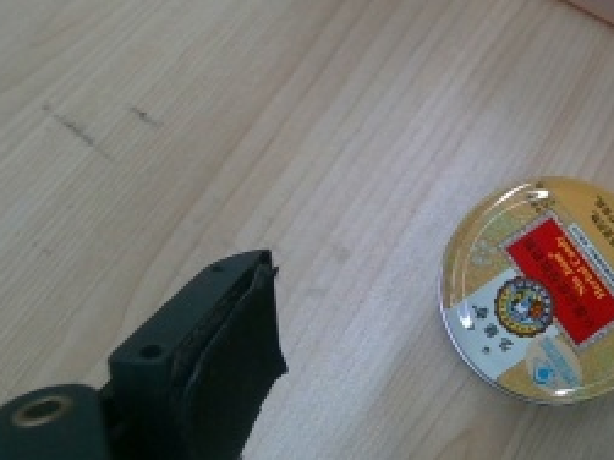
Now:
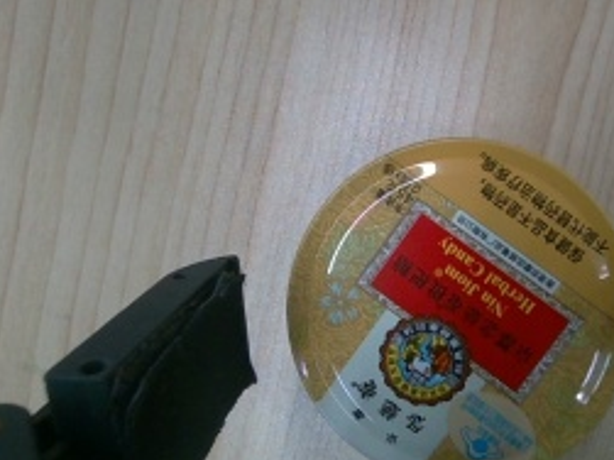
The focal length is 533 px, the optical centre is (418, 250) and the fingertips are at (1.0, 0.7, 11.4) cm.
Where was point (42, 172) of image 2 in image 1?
[294, 126]
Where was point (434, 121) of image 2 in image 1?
[565, 172]
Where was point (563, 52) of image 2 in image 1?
out of view
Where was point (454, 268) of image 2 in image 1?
[560, 255]
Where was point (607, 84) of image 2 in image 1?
out of view
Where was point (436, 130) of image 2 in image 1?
[568, 176]
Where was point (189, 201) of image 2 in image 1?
[384, 174]
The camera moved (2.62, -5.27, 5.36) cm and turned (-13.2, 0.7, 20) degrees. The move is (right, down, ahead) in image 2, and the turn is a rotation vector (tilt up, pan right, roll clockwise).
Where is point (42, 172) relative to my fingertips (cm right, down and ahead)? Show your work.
Match in image 1: (294, 126)
Lens distortion: small
Corrected for the turn = (294, 126) rotated by (13.2, -0.7, -20) degrees = (218, 46)
Disparity in x = 218 - 42 = 176 px
Pixels from centre = 218 - 418 = -200 px
Depth = (focal length · move right - pixels from centre · move ahead) / disparity = (533 · 2.62 - (-200) · 5.36) / 176 = (1396.46 - (-1072)) / 176 = 2468.46 / 176 = 14.0 cm
Right of the camera = (x - centre x) · depth / focal length = (42 - 418) · 14.0 / 533 = -9.9 cm
Down from the camera = (y - centre y) · depth / focal length = (172 - 250) · 14.0 / 533 = -2.0 cm
From the fingertips = (right, down, depth) - fingertips = (-9.9, -2.0, 14.0) - (1.0, 0.7, 11.4) = (-10.9, -2.7, 2.6) cm
Between the fingers? no
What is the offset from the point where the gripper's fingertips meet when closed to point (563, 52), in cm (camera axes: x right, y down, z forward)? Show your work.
Match in image 1: out of view, so can't triangulate
Depth ≈ 12.6 cm
Right of the camera = (x - centre x) · depth / focal length = (563 - 418) · 12.6 / 533 = 3.4 cm
Down from the camera = (y - centre y) · depth / focal length = (52 - 250) · 12.6 / 533 = -4.7 cm
From the fingertips = (right, down, depth) - fingertips = (3.4, -4.7, 12.6) - (1.0, 0.7, 11.4) = (2.4, -5.4, 1.2) cm
Between the fingers? no
